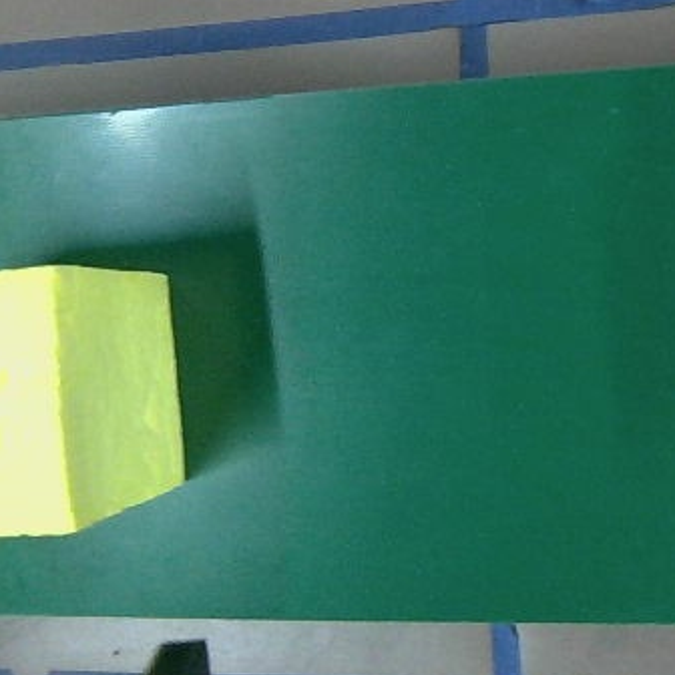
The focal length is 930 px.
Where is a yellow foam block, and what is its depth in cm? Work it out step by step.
Pixel: (23, 414)
Edges: (0, 271), (24, 533)
Size in the image = √((24 − 0)² + (533 − 271)²) = 263 px
Actual size ≈ 6.2 cm
Distance from the camera = focal length × actual size ÷ size in the image = 930 × 6.2 ÷ 263 = 21.9 cm
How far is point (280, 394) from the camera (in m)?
0.258
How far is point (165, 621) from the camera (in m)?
0.342
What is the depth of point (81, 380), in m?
0.224
